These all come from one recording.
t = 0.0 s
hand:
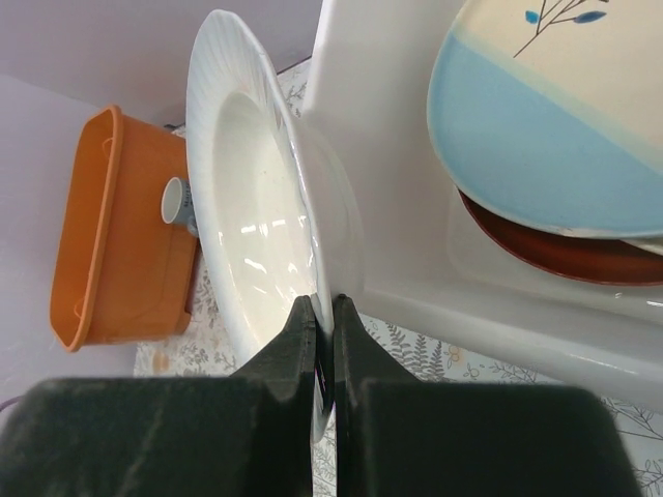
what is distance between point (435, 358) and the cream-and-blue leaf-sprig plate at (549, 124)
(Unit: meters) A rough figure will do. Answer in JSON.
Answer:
{"result_m": 0.21}
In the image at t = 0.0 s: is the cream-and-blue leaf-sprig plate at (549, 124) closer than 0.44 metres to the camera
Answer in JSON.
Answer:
{"result": true}
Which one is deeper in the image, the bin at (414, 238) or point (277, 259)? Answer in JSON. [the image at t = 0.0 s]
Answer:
{"result": "bin at (414, 238)"}
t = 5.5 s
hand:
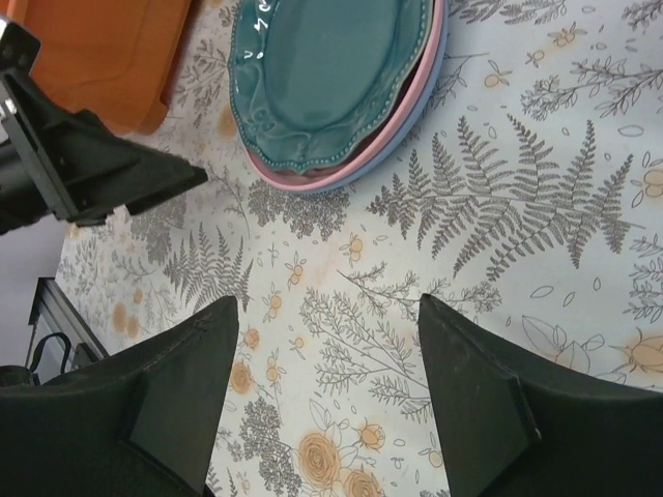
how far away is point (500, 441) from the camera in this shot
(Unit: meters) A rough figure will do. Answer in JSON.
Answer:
{"result_m": 0.08}
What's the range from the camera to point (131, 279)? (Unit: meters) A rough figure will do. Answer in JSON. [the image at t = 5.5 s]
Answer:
{"result_m": 0.52}
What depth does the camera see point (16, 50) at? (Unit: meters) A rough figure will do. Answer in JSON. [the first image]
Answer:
{"result_m": 0.62}
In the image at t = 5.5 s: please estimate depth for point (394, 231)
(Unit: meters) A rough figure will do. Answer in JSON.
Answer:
{"result_m": 0.28}
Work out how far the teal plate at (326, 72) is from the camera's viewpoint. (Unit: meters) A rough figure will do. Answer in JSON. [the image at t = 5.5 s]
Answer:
{"result_m": 0.30}
